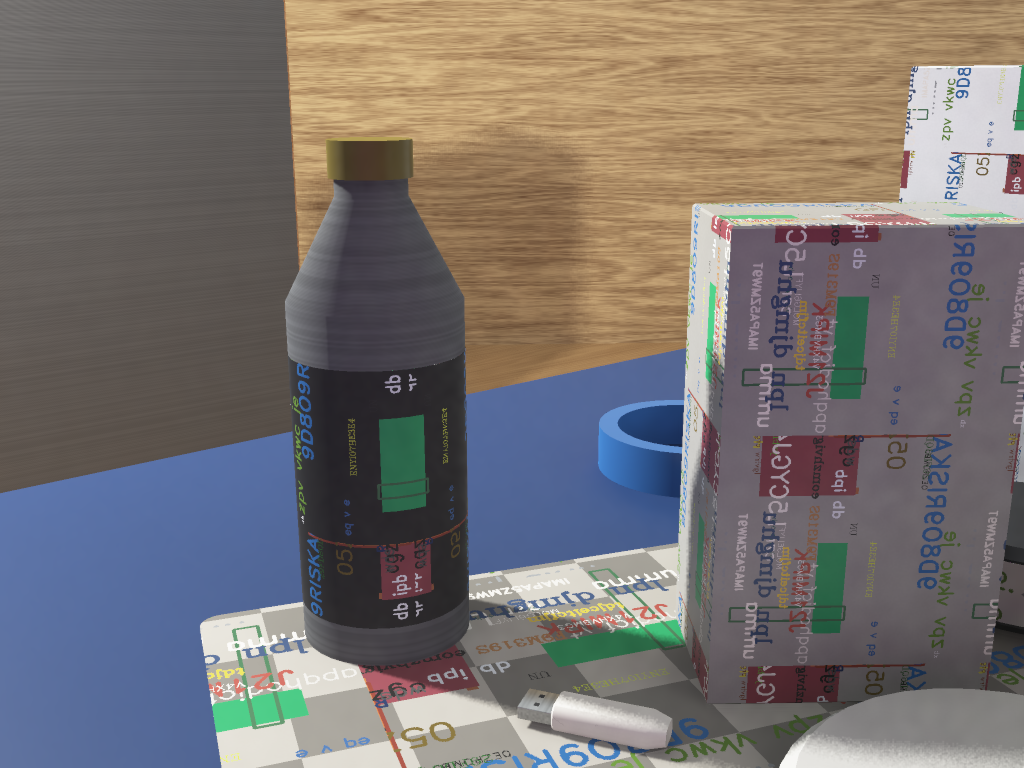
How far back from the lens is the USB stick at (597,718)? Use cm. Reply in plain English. Somewhere near 34.5cm.
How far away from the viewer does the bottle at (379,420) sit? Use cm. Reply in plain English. I'd say 36.8cm.
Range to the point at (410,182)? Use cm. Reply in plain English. Looks like 370.5cm.
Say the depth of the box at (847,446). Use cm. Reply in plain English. It's 34.3cm away.
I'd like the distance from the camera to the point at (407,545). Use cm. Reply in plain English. The depth is 38.3cm.
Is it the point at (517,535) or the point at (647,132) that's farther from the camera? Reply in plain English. The point at (647,132) is farther.
